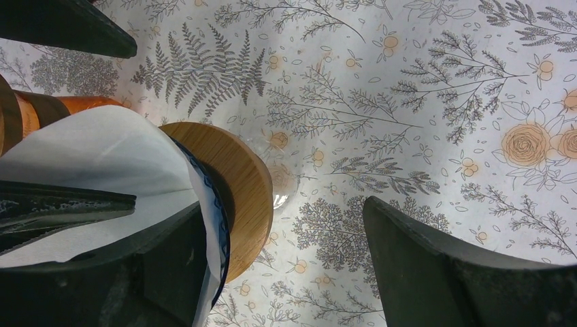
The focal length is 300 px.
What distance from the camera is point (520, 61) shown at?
26.7cm

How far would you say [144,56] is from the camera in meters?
0.331

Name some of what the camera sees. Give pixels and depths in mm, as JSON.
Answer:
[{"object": "white coffee filter", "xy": [102, 153], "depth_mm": 116}, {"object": "wooden collar", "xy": [241, 197], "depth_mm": 165}]

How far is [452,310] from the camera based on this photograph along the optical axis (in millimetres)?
67

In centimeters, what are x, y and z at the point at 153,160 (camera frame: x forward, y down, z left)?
(12.2, -0.3, 5.7)

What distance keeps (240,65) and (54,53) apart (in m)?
0.237

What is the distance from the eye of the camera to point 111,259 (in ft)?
0.237

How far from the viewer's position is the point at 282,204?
0.313 meters

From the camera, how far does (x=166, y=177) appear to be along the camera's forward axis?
0.426 ft

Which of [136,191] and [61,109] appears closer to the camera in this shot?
[136,191]

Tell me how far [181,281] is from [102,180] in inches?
2.27

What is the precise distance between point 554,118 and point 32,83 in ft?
1.867

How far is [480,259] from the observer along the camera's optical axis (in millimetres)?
69

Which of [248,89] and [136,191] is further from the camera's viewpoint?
[248,89]

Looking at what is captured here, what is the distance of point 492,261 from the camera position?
0.220ft

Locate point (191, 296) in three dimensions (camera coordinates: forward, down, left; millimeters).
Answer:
(112, 50, 38)

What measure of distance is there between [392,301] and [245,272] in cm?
24.3

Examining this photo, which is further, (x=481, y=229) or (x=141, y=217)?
(x=481, y=229)
